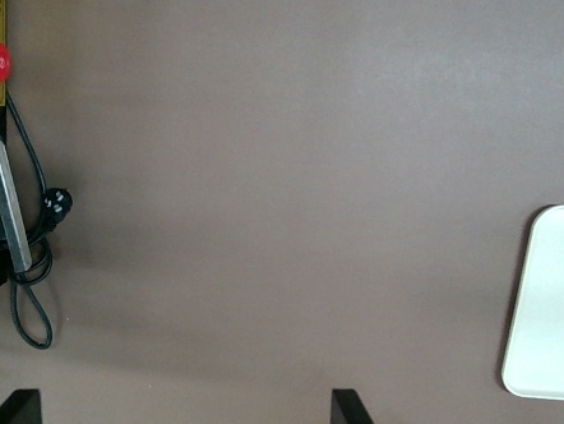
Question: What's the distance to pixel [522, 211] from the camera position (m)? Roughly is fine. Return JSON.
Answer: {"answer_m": 0.62}

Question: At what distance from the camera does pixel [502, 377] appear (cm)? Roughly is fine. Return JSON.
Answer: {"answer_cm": 66}

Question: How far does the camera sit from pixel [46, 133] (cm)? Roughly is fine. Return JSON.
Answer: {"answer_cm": 58}

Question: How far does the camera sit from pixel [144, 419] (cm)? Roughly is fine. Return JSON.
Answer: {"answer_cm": 66}

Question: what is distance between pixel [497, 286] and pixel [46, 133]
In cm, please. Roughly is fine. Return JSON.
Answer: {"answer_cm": 59}

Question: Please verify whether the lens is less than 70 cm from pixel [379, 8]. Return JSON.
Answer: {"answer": true}

